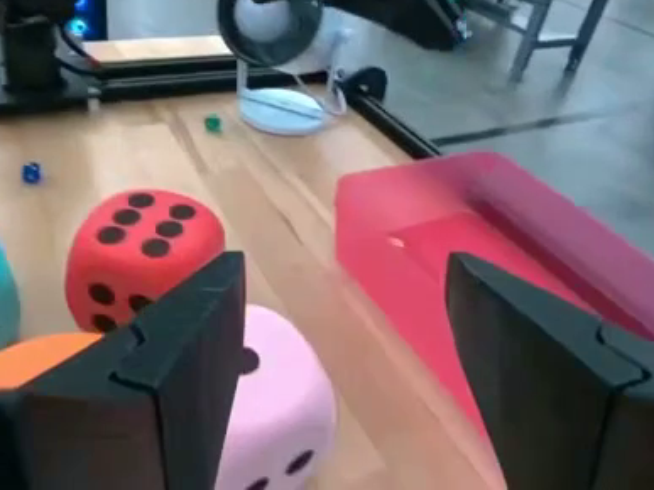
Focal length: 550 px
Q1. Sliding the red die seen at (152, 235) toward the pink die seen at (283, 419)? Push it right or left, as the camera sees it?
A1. right

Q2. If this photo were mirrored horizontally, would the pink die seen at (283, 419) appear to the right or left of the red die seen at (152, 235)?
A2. left

